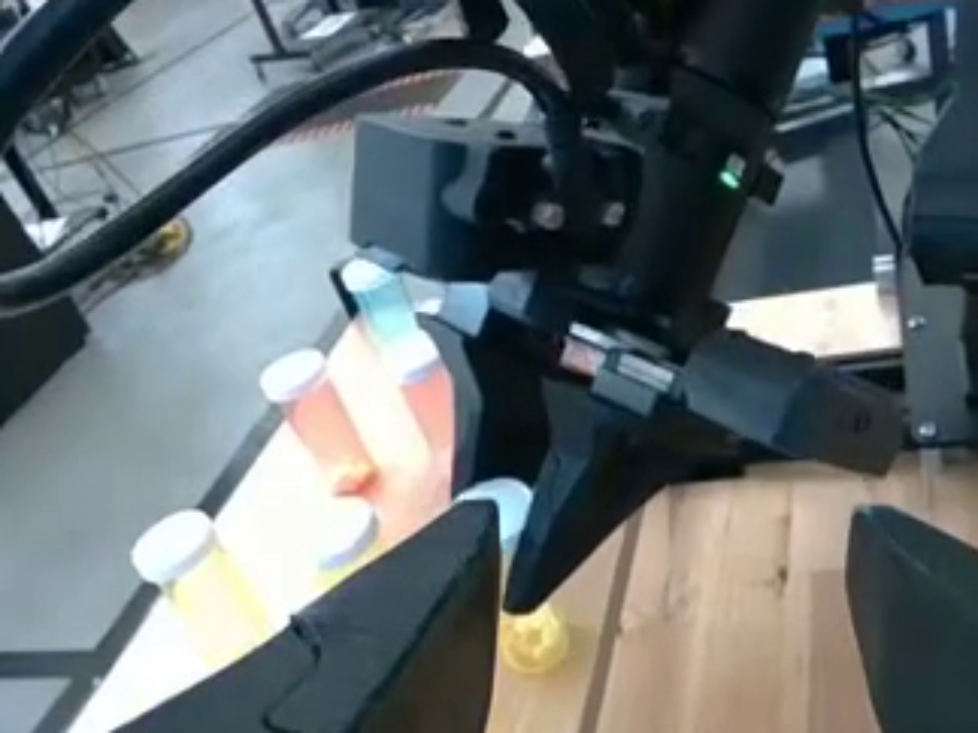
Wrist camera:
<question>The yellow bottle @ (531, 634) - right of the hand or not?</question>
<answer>No</answer>
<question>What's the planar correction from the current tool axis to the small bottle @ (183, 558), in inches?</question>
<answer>5.7 in left and 4.1 in down</answer>
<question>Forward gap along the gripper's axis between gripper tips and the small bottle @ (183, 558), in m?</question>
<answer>0.176 m</answer>
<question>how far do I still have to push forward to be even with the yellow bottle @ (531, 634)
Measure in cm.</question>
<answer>17.1 cm</answer>
